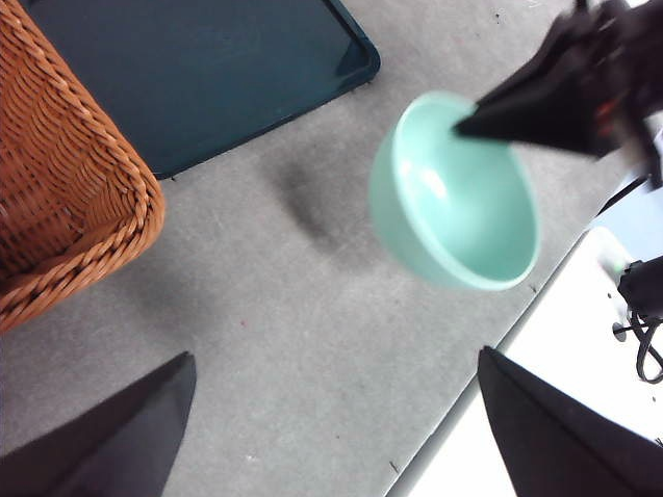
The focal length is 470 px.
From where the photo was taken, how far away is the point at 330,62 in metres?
0.427

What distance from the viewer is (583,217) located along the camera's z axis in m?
0.513

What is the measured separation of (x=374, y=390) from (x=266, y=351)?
0.083m

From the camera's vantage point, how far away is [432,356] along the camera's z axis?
14.43 inches

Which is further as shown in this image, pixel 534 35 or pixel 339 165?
pixel 534 35

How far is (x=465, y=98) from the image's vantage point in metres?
0.499

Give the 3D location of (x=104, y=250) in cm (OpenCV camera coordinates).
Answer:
(-11.0, 0.1, 23.1)

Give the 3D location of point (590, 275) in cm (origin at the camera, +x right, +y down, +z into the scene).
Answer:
(26.6, 2.7, 48.4)

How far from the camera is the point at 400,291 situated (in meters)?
0.375

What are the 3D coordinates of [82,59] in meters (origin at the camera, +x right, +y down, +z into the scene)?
(-0.169, -0.128, 0.325)

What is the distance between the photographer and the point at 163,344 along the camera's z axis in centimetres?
28.7

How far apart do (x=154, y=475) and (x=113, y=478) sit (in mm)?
16

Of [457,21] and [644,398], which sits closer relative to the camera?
[644,398]

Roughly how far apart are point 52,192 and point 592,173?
1.790 feet

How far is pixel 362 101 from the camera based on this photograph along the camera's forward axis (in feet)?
1.417

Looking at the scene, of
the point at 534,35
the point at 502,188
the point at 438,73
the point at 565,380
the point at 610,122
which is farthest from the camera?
the point at 534,35

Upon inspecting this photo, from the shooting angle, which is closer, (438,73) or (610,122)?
(610,122)

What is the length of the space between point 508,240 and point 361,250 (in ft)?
0.360

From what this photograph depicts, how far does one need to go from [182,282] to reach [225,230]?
48 mm

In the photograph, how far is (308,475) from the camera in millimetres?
296

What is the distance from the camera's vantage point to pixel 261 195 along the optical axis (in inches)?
13.85

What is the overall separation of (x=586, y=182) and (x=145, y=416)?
0.564 metres

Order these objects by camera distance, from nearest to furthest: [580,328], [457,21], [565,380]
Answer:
[565,380] < [580,328] < [457,21]
